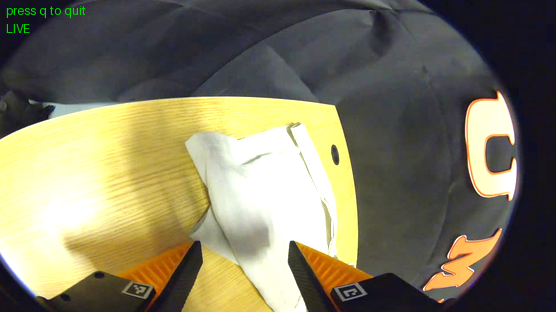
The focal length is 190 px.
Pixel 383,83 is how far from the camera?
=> about 42.6 centimetres
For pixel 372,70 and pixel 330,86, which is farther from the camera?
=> pixel 330,86
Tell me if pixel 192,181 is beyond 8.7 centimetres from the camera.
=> yep
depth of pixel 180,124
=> about 13.5 centimetres
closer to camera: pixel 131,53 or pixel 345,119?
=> pixel 131,53
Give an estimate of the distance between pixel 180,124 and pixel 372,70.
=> about 52.2 centimetres
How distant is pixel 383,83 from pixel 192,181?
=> about 55.0 centimetres
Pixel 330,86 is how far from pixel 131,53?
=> about 56.7 centimetres
